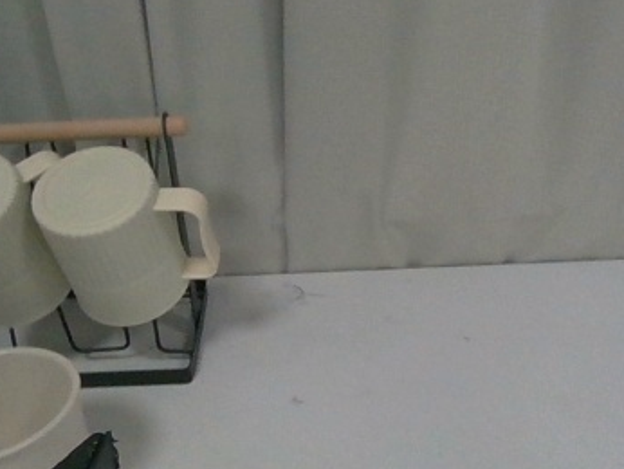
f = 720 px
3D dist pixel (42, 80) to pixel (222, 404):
27.2 cm
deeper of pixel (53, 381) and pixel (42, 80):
pixel (42, 80)
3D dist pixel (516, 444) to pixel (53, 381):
28.8 cm
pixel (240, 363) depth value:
53.6 cm
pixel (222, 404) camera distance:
49.5 cm
